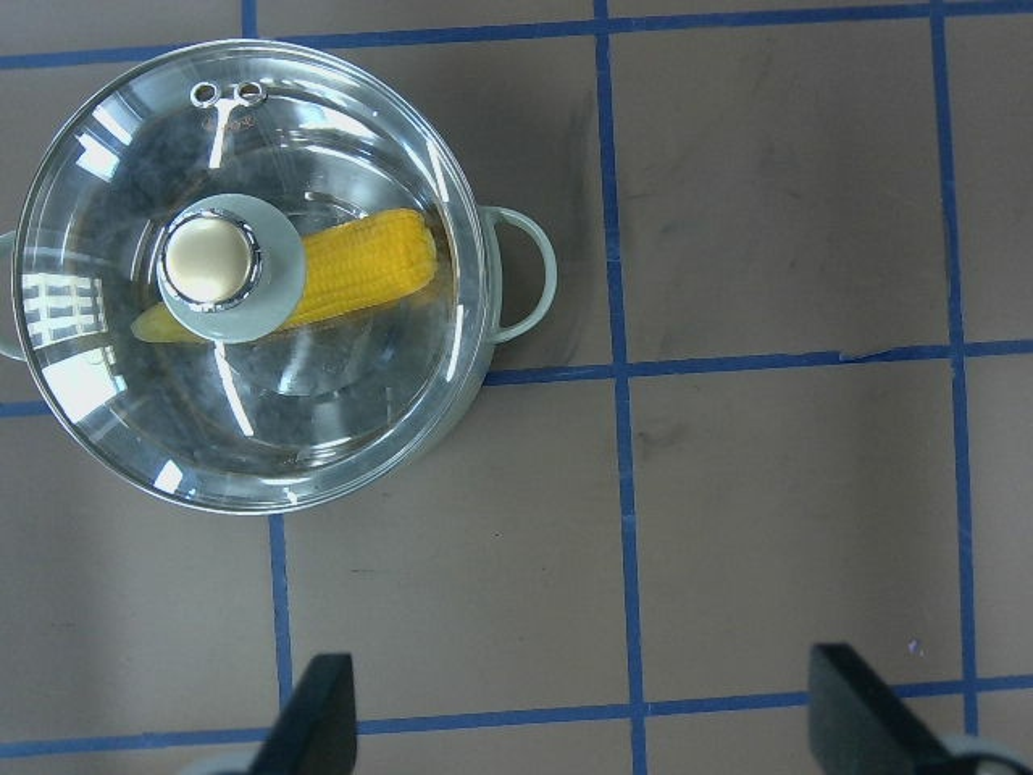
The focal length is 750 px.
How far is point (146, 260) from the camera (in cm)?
43.9
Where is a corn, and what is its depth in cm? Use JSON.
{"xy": [367, 262], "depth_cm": 41.6}
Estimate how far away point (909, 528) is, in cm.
52.2
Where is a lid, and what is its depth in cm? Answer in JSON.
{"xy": [231, 217], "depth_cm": 32.1}
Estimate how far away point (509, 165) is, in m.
0.51
